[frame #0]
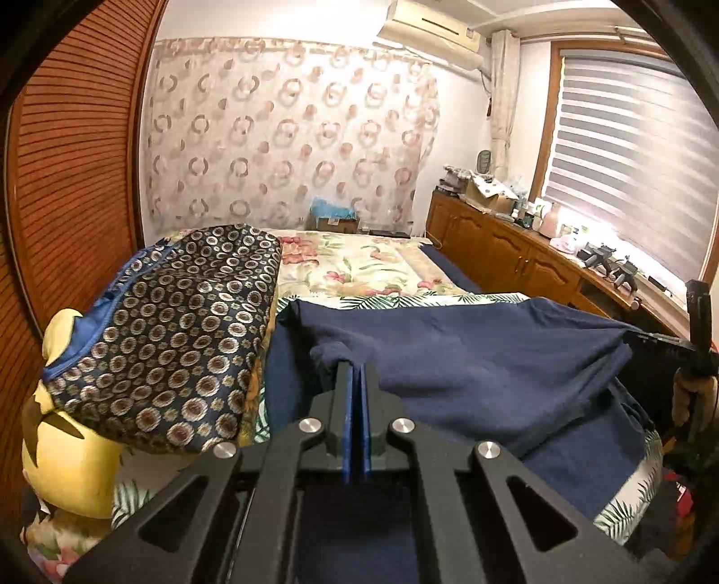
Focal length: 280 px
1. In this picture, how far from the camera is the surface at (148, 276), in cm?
Roughly 21.8 cm.
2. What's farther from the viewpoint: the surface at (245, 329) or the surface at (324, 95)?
The more distant is the surface at (324, 95).
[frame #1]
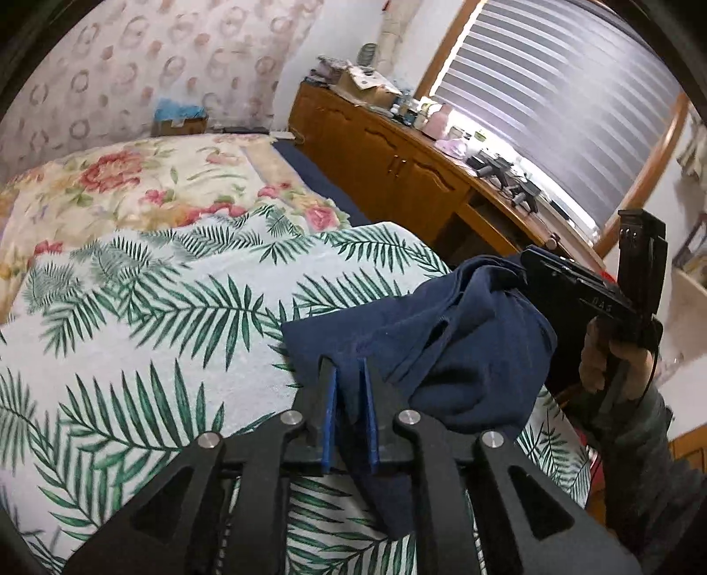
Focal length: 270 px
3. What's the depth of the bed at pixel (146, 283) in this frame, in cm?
Around 17.1 cm.
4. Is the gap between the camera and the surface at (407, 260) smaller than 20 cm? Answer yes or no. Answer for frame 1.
no
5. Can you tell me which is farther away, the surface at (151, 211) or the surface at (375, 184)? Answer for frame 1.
The surface at (375, 184) is further away.
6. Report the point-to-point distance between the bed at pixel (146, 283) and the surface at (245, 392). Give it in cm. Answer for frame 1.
The distance is about 11.9 cm.
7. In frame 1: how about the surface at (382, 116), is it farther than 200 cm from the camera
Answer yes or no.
no
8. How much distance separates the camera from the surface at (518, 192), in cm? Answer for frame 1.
It's about 101.2 cm away.
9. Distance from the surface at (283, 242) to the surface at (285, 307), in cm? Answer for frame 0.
Around 100.2 cm, point to point.
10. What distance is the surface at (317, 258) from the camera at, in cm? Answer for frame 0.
Depth: 119.4 cm.
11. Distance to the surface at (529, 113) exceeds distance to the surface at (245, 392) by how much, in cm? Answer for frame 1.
88.6 cm.
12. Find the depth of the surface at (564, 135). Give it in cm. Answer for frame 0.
About 132.1 cm.
